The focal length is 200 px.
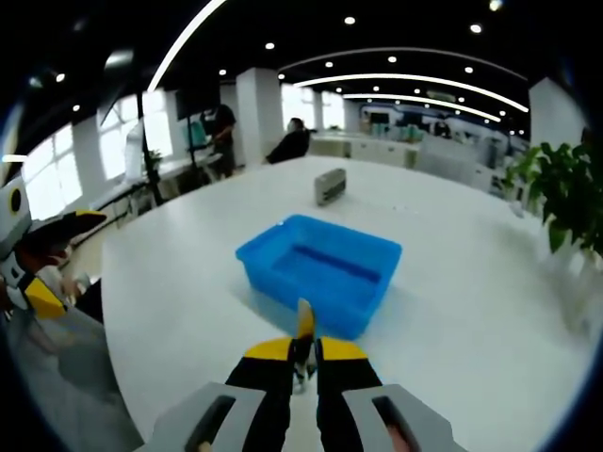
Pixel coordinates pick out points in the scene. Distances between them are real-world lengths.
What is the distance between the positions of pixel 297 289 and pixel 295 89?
5.762m

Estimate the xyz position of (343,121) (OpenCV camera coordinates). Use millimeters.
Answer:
(1200, -3665, 5261)

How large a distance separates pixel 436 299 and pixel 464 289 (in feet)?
0.196

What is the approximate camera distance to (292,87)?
4.146 metres

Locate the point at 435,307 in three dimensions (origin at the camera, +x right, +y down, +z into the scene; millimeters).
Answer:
(164, 83, 200)

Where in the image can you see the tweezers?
(303, 325)

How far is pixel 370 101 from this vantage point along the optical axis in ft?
14.835

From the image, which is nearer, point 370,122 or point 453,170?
point 453,170

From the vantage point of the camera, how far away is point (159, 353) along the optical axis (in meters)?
0.157

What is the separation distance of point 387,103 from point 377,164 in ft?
17.111

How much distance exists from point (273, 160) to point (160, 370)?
2.047 meters

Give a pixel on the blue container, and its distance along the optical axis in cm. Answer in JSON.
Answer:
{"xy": [320, 268], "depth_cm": 27.5}

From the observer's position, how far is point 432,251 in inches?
11.60

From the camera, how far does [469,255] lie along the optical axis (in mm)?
275

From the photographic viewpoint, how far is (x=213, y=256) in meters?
0.316

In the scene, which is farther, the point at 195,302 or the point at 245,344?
the point at 195,302

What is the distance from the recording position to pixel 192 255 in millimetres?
319

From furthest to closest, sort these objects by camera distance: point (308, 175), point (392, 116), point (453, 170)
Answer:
point (392, 116) > point (453, 170) > point (308, 175)

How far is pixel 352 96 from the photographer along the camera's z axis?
464.3 centimetres
